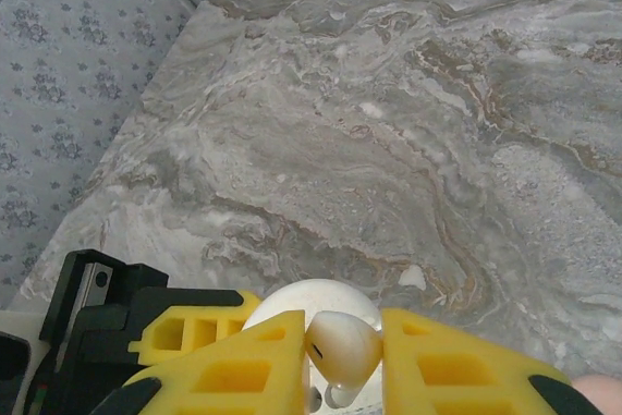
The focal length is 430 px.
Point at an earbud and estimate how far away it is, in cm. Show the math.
Position in the image: (344, 348)
Edges: (306, 335), (369, 377)
Size in the image = √((369 − 306)² + (377 − 335)²) = 76 px
Actual size ≈ 1.4 cm
Distance from the camera = focal length × actual size / size in the image = 430 × 1.4 / 76 = 7.9 cm
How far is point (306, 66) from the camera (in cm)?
51.3
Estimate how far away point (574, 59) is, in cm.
34.8
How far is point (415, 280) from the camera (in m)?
0.315
